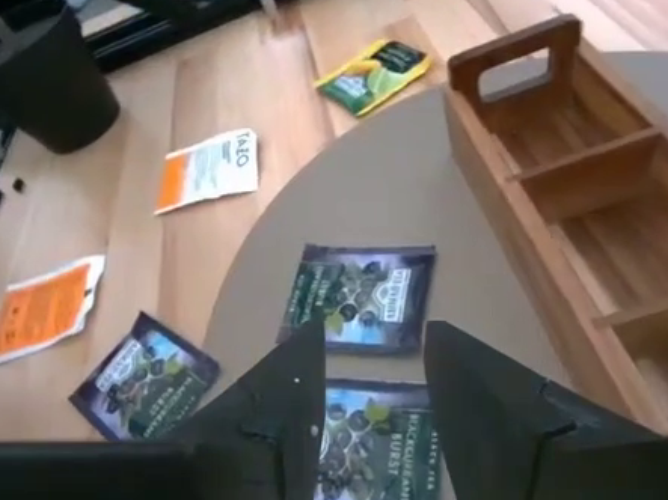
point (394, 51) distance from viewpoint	0.39 meters
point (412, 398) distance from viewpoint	0.22 meters
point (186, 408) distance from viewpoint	0.25 meters
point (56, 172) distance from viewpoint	0.45 meters
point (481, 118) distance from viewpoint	0.28 meters
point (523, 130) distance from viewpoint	0.29 meters
